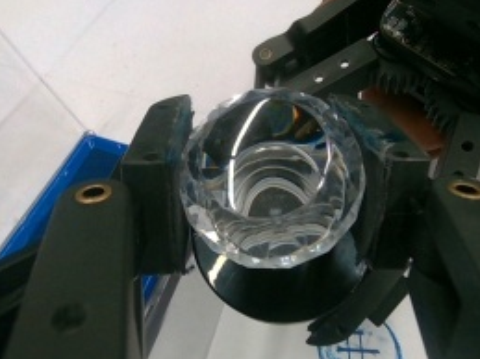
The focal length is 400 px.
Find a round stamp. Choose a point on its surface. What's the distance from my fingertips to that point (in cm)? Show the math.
Where the fingertips would meet: at (257, 138), depth ≈ 10.8 cm
Round stamp: at (366, 356), depth ≈ 19.5 cm
Forward = object depth - fingertip depth = 19.5 - 10.8 = 8.7 cm
Right of the fingertips ≈ 5.7 cm
Down from the fingertips ≈ 10.2 cm
Distance = √(forward² + right² + down²) = √(8.7² + 5.7² + 10.2²) = 14.6 cm
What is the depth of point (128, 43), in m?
0.337
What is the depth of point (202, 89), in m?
0.305
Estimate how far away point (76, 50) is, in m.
0.331
